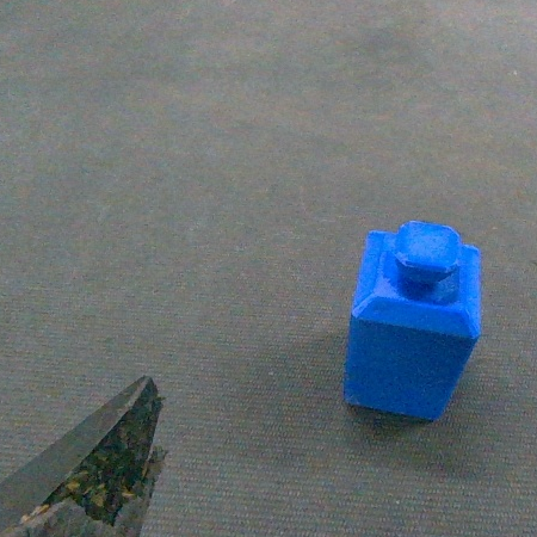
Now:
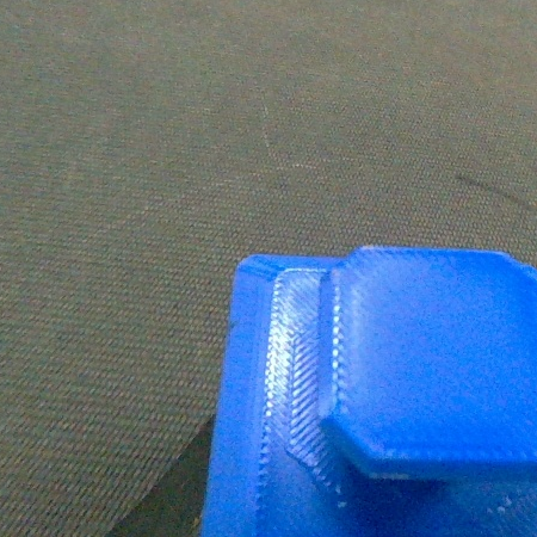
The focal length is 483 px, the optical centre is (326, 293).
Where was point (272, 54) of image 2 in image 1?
[301, 152]
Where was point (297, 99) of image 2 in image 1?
[320, 180]
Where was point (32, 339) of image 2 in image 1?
[188, 319]
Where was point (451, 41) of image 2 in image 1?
[419, 134]
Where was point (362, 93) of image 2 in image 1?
[361, 174]
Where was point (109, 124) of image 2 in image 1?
[207, 203]
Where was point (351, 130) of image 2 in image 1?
[355, 197]
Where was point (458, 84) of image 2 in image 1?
[424, 163]
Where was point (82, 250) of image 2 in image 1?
[206, 273]
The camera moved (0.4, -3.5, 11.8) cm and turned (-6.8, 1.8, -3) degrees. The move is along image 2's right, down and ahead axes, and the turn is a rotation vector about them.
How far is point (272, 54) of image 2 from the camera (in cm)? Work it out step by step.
Same point in image 1: (301, 152)
Lens distortion: small
Without the rotation = (301, 152) rotated by (6.8, -1.8, 3) degrees = (294, 85)
Disparity in y = 85 − 54 = 31 px
Pixels from centre = 85 − 293 = -208 px
Depth = (focal length × move down − pixels from centre × move ahead) ÷ disparity = (483 × (-3.5) − (-208) × 11.8) ÷ 31 = (-1690.5 − (-2454.4)) ÷ 31 = 763.9 ÷ 31 = 24.6 cm
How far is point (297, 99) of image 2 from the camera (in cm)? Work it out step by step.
Same point in image 1: (320, 180)
Lens distortion: small
Without the rotation = (320, 180) rotated by (6.8, -1.8, 3) degrees = (312, 117)
Disparity in y = 117 − 99 = 18 px
Pixels from centre = 117 − 293 = -176 px
Depth = (focal length × move down − pixels from centre × move ahead) ÷ disparity = (483 × (-3.5) − (-176) × 11.8) ÷ 18 = (-1690.5 − (-2076.8)) ÷ 18 = 386.3 ÷ 18 = 21.5 cm
